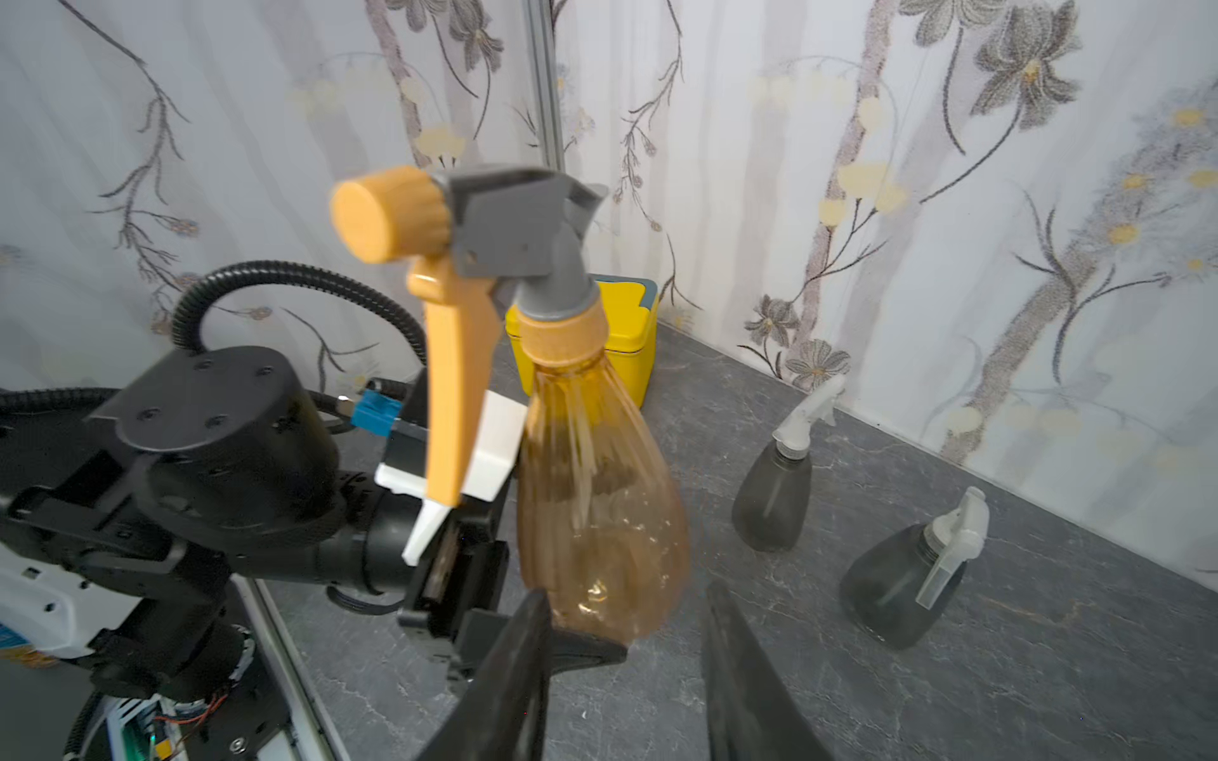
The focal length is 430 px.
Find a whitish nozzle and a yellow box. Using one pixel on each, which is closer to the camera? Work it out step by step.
Whitish nozzle: at (793, 434), depth ~ 42.9 cm
Yellow box: at (628, 294), depth ~ 66.6 cm
Depths: 42.9 < 66.6
Answer: whitish nozzle
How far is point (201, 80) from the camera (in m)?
0.492
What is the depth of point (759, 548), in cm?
52.5
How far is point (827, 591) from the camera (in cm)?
49.1
